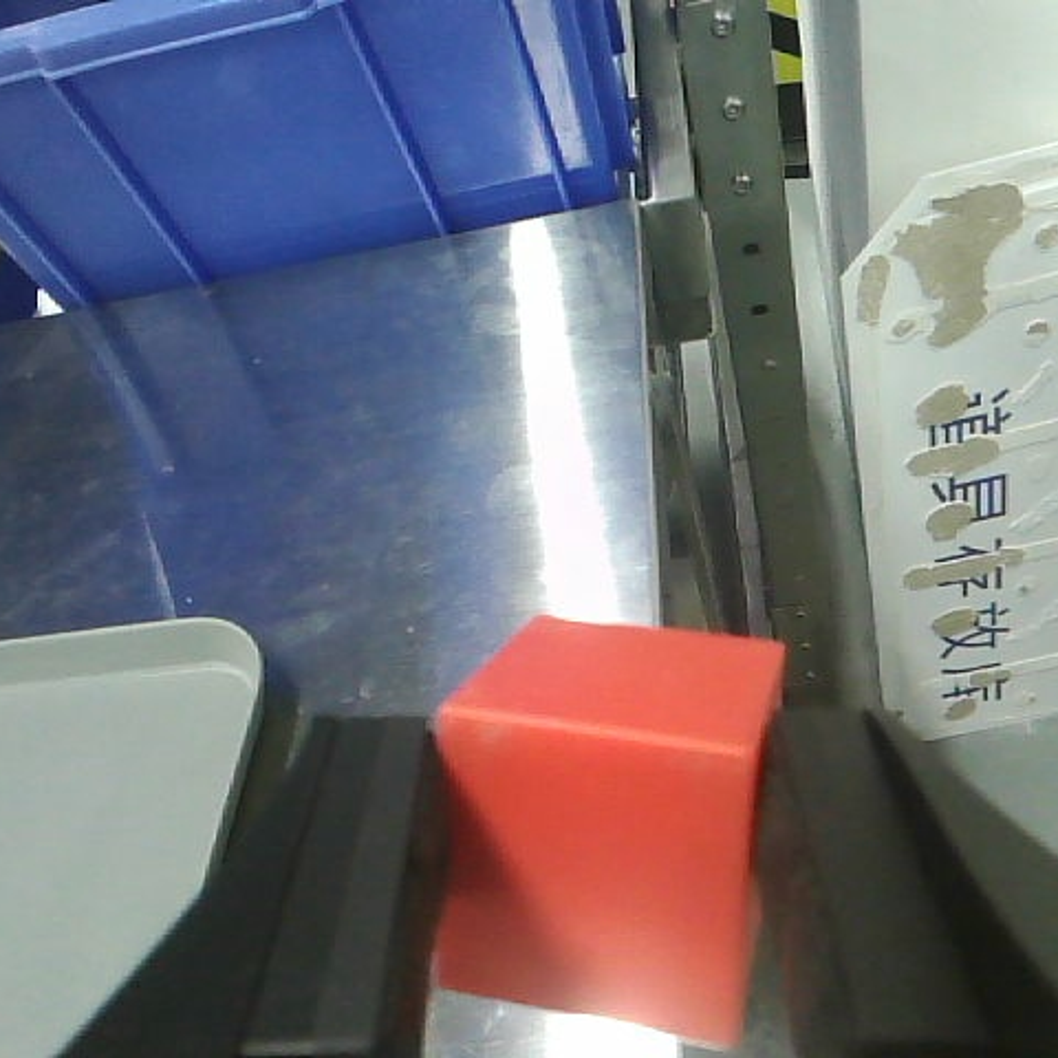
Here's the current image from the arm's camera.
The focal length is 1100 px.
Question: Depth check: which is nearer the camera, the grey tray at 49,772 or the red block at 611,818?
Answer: The red block, it seems.

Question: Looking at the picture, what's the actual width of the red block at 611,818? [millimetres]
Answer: Around 32 mm across.

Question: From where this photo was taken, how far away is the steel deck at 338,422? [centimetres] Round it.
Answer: About 46 cm from the camera.

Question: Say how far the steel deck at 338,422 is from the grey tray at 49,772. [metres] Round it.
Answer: About 0.17 m.

